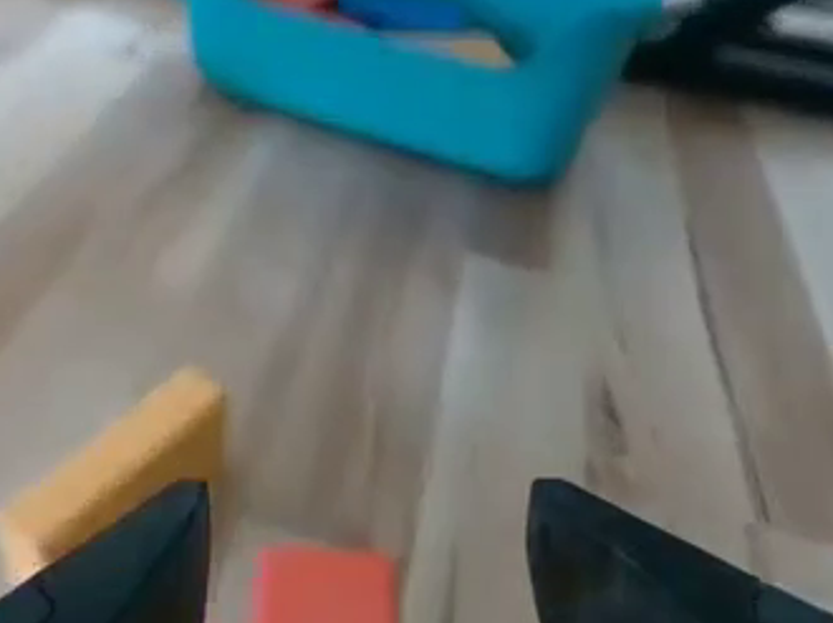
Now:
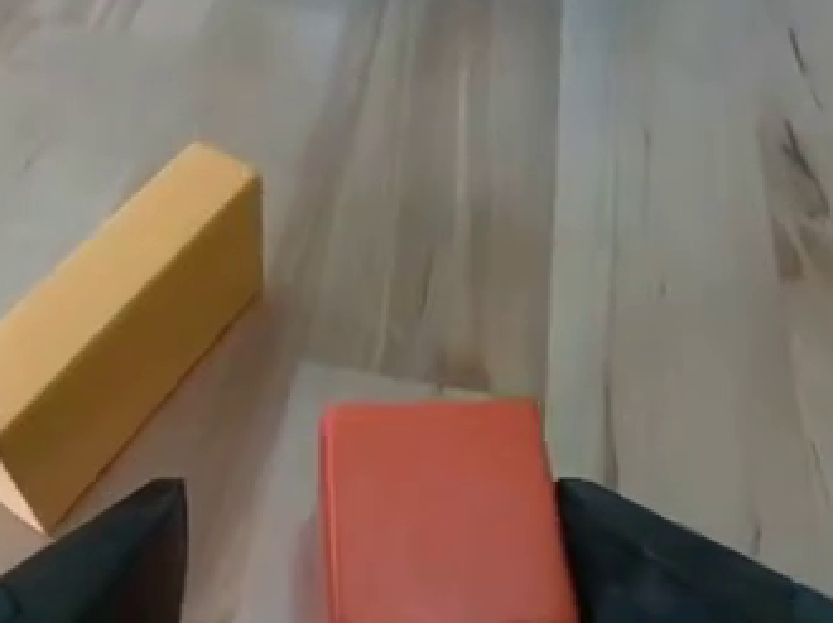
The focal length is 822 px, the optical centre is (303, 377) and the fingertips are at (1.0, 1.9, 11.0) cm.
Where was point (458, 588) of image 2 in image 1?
out of view
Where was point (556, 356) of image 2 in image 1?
[421, 533]
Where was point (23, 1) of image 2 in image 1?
[68, 251]
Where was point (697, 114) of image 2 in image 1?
[544, 374]
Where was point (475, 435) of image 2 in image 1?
[359, 574]
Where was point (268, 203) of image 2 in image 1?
[231, 409]
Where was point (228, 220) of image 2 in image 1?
[204, 419]
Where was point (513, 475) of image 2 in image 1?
[379, 604]
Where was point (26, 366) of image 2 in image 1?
[67, 503]
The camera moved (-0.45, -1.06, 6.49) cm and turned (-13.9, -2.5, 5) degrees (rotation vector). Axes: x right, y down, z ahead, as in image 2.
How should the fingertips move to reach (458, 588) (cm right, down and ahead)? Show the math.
Match in image 1: out of view, so can't triangulate
Estimated depth ≈ 9.4 cm
Right of the camera = (x − centre x) × depth / focal length = (458 − 303) × 9.4 / 822 = 1.8 cm
Down from the camera = (y − centre y) × depth / focal length = (588 − 377) × 9.4 / 822 = 2.4 cm
Offset = (right, down, depth) − fingertips = (1.8, 2.4, 9.4) − (1.0, 1.9, 11.0) = (0.8, 0.5, -1.6) cm
Is that point where the fingertips would close? yes
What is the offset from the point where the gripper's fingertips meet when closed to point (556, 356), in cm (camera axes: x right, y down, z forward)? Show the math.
Match in image 1: (421, 533)
Lens distortion: small
Corrected for the turn = (421, 533) rotated by (13.9, 2.5, -5) degrees = (460, 320)
Disparity in x = 460 − 556 = -96 px
Pixels from centre = 460 − 303 = 157 px
Depth = (focal length × move right − pixels from centre × move ahead) / disparity = (822 × (-0.45) − 157 × 6.49) / (-96) = (-369.9 − 1018.93) / (-96) = -1388.83 / (-96) = 14.5 cm
Right of the camera = (x − centre x) × depth / focal length = (556 − 303) × 14.5 / 822 = 4.5 cm
Down from the camera = (y − centre y) × depth / focal length = (356 − 377) × 14.5 / 822 = -0.4 cm
Offset = (right, down, depth) − fingertips = (4.5, -0.4, 14.5) − (1.0, 1.9, 11.0) = (3.5, -2.3, 3.5) cm
Is that point where the fingertips would close? no
